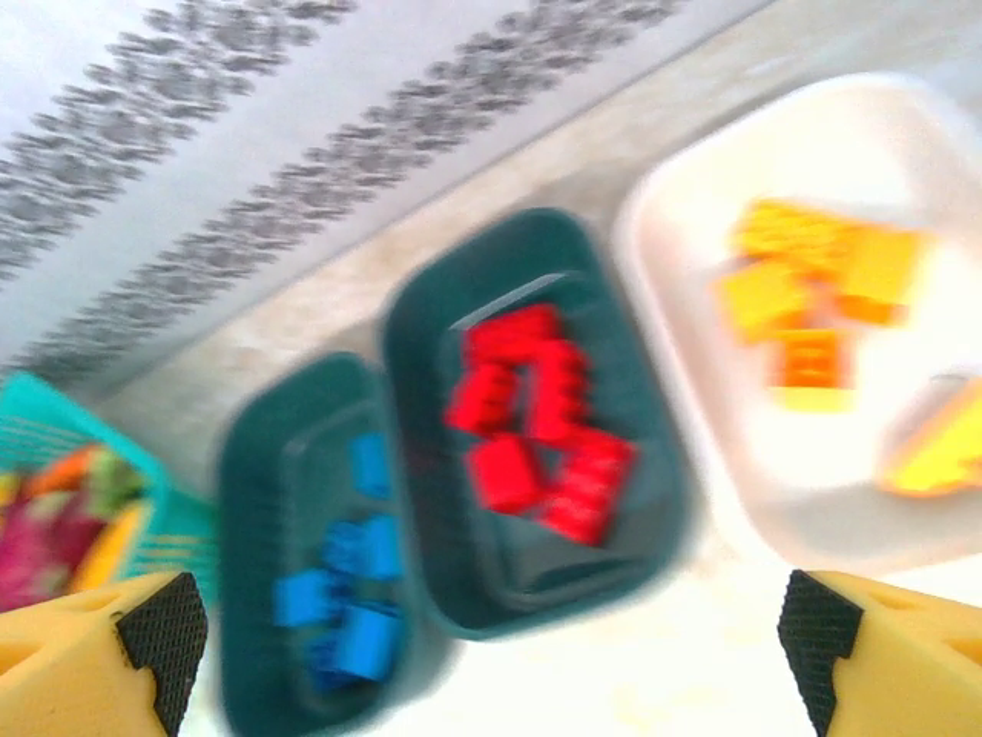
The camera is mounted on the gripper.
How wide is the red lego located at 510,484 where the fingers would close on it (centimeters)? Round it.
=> 4 cm
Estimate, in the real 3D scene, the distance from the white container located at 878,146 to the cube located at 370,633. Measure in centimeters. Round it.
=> 41 cm
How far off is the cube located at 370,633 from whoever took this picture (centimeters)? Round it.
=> 38 cm
